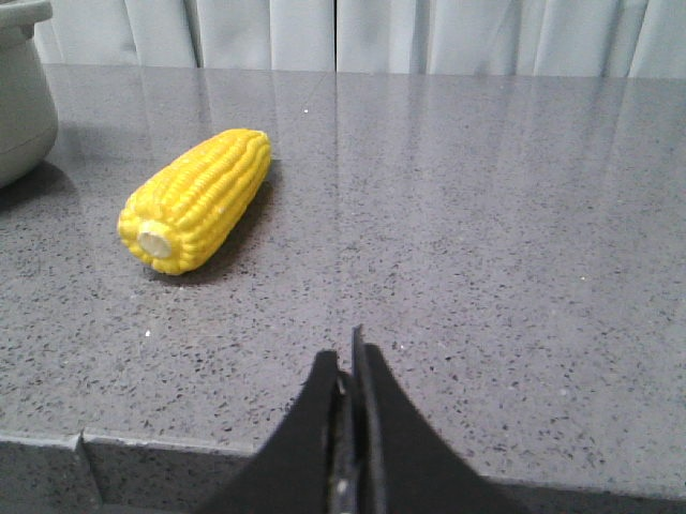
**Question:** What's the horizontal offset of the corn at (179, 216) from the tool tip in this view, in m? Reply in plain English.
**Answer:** The lateral shift required before the jaws line up with the corn at (179, 216) is 0.08 m to the left.

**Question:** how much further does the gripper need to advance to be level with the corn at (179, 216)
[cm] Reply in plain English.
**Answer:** Along the gripper's pointing direction, the corn at (179, 216) lies ahead of the fingertips by 15 cm.

